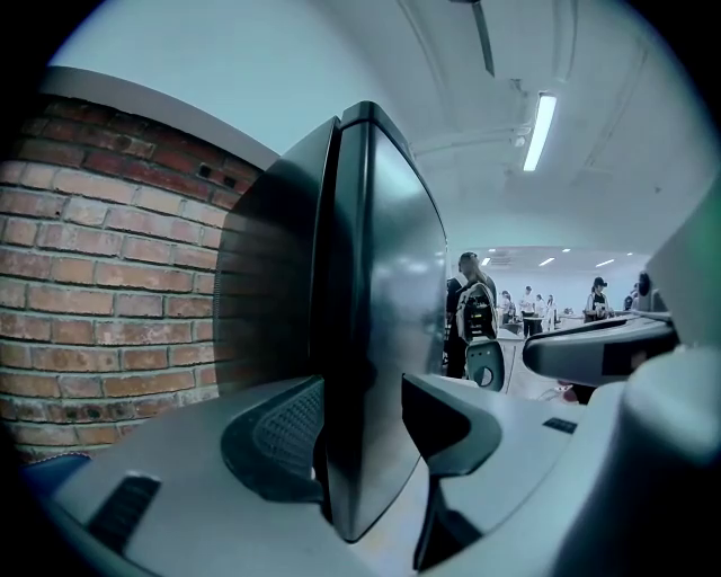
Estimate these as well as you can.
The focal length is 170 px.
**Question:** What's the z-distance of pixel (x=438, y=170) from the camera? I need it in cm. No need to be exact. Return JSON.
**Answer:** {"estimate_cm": 213}

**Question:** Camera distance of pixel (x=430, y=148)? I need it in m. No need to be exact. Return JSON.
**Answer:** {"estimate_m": 1.55}

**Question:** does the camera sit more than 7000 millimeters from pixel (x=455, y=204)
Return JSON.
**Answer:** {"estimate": false}

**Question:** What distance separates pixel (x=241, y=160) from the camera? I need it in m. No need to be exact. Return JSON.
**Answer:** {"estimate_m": 0.37}

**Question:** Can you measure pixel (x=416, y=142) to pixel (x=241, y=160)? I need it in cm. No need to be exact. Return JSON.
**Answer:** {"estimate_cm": 194}

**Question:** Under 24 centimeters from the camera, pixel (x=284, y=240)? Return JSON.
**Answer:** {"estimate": true}

